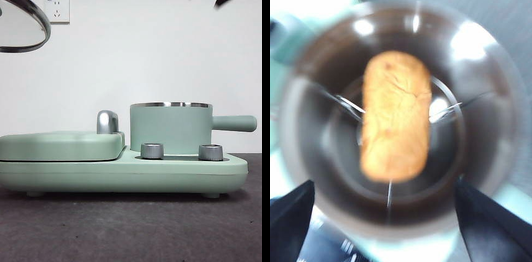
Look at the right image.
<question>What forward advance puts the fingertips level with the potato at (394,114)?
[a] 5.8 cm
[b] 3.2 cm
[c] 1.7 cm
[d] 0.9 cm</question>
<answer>[a] 5.8 cm</answer>
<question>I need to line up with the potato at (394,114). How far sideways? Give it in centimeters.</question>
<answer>Right by 0.6 cm</answer>
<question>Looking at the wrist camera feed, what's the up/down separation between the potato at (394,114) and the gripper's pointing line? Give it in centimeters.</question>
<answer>Up by 1.3 cm</answer>
